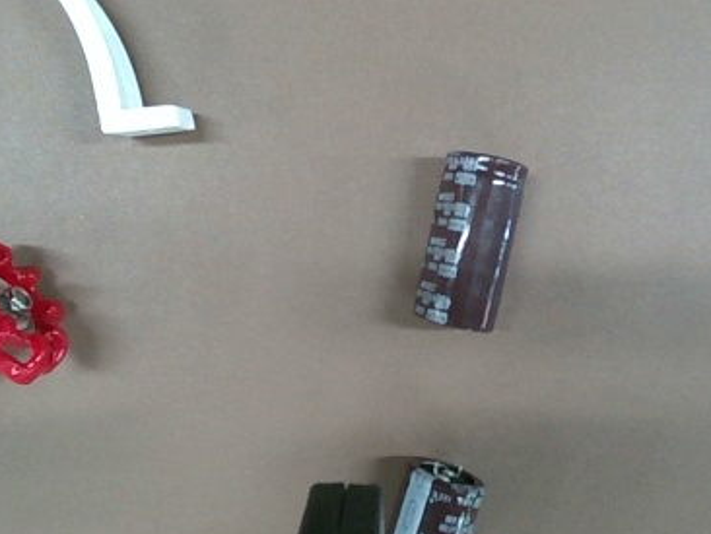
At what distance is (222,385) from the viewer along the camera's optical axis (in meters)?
0.29

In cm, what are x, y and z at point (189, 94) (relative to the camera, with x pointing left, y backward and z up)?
(6.0, -27.8, 6.3)

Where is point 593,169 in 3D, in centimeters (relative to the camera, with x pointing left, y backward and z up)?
(-9.3, -29.1, 3.8)

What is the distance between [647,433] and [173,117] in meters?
0.22

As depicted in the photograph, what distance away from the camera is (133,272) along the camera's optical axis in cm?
28.1

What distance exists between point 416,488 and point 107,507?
11.7 centimetres

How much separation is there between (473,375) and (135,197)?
0.474 feet

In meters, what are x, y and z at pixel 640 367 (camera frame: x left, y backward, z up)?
(-0.115, -0.297, -0.041)

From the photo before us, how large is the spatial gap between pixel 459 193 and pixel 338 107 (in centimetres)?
5.7

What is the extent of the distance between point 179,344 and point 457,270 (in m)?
0.11

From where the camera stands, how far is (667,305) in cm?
29.6

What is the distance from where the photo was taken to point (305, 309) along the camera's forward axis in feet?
0.94

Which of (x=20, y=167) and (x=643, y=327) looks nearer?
(x=20, y=167)

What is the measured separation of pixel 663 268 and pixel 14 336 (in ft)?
0.78

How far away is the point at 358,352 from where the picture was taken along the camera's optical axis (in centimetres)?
28.9

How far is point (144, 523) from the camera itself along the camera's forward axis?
0.943 feet

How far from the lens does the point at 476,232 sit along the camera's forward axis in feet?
0.85

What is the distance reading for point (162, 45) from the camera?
0.906 feet

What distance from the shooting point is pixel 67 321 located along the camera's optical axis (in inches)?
11.05
